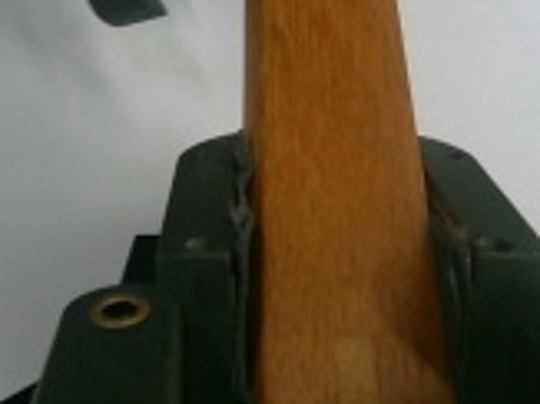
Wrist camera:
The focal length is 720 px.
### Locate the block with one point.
(332, 91)

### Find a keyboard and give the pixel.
No keyboard in this image.

